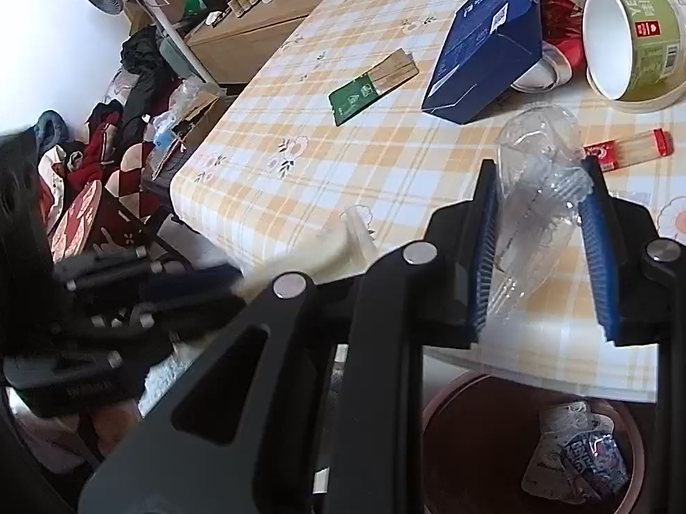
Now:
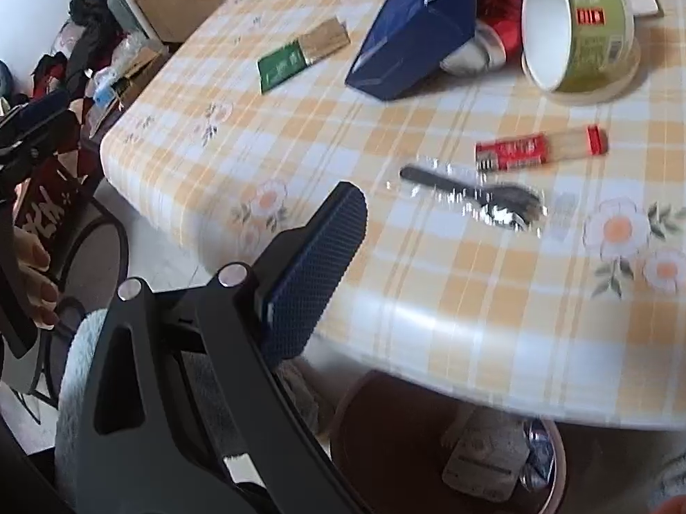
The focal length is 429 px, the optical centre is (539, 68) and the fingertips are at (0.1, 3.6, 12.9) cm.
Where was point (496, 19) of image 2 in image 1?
[559, 38]
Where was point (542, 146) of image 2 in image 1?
[613, 152]
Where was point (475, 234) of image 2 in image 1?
[560, 236]
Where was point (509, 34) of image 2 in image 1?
[573, 51]
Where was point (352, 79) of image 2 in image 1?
[428, 106]
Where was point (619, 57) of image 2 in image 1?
[676, 63]
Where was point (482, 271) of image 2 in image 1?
[566, 269]
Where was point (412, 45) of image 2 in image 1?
[484, 70]
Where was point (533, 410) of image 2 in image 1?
[617, 395]
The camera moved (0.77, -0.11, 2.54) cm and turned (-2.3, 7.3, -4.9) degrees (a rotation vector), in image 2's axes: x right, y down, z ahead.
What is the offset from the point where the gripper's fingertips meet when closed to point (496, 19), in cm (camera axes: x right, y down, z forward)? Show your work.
In image 1: (559, 38)
Lens distortion: small
Without the rotation = (559, 38) rotated by (2.3, -7.3, 4.9) degrees = (508, 20)
Shift in x = 508 − 496 = 12 px
Pixels from centre = 508 − 539 = -31 px
Depth = (focal length × move right − pixels from centre × move ahead) / shift = (429 × 0.77 − (-31) × 2.54) / 12 = (330.33 − (-78.74)) / 12 = 409.07 / 12 = 34.1 cm
Right of the camera = (x − centre x) × depth / focal length = (496 − 539) × 34.1 / 429 = -3.4 cm
Down from the camera = (y − centre y) × depth / focal length = (19 − 68) × 34.1 / 429 = -3.9 cm
Offset = (right, down, depth) − fingertips = (-3.4, -3.9, 34.1) − (0.1, 3.6, 12.9) = (-3.5, -7.5, 21.2) cm
Between the fingers? no
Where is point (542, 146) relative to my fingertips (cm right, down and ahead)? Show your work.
In image 1: (613, 152)
Lens distortion: small
Without the rotation = (613, 152) rotated by (2.3, -7.3, 4.9) degrees = (551, 137)
Shift in x = 551 − 542 = 9 px, too small to triangulate
Estimated depth ≈ 28.0 cm
Right of the camera = (x − centre x) × depth / focal length = (542 − 539) × 28.0 / 429 = 0.2 cm
Down from the camera = (y − centre y) × depth / focal length = (146 − 68) × 28.0 / 429 = 5.1 cm
Offset = (right, down, depth) − fingertips = (0.2, 5.1, 28.0) − (0.1, 3.6, 12.9) = (0.1, 1.5, 15.1) cm
Between the fingers? no
